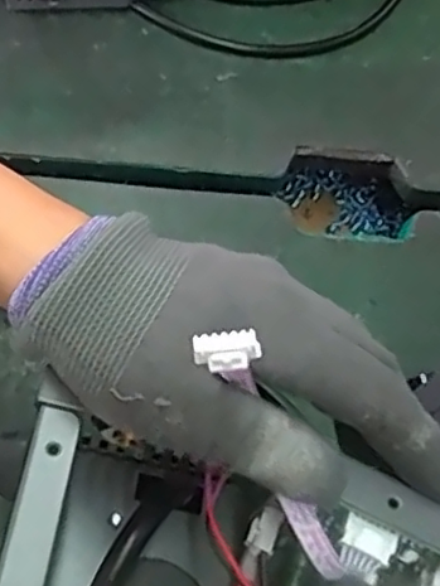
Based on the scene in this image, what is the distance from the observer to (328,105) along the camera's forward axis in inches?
22.53

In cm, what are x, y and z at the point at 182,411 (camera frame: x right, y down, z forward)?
(-1.2, 3.6, 24.2)

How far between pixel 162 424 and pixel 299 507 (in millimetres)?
59

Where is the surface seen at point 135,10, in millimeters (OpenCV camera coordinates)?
(-64, -216, 567)

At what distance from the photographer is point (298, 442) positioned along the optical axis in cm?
25.9

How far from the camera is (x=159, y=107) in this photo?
0.548 m

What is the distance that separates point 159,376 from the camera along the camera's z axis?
9.53 inches

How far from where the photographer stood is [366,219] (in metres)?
0.621

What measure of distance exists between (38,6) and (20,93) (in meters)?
0.073

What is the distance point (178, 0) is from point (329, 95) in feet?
0.454

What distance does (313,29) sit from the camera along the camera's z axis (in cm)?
59.6

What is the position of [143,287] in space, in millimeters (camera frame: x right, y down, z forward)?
(-26, -2, 253)

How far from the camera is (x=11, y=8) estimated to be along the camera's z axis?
55.2 centimetres

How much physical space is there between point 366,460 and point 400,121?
0.347 metres

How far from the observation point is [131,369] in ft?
0.799

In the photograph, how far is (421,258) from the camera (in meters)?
0.577
